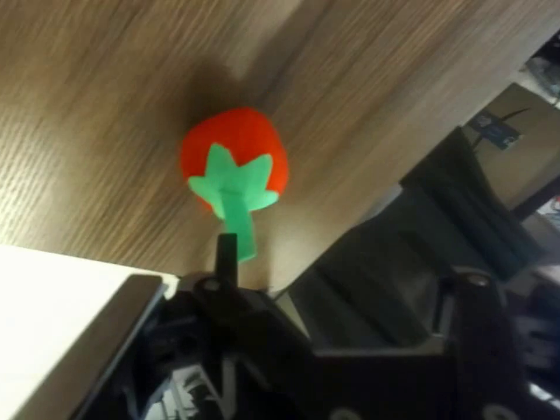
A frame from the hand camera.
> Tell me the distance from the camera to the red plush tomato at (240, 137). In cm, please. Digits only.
19.5
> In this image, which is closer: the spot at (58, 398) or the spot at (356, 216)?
spot at (58, 398)
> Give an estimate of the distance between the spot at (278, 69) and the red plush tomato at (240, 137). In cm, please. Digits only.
4.6
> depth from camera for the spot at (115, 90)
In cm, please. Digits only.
18.7
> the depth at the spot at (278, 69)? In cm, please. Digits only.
21.4
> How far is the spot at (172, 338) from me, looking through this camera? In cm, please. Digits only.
10.7
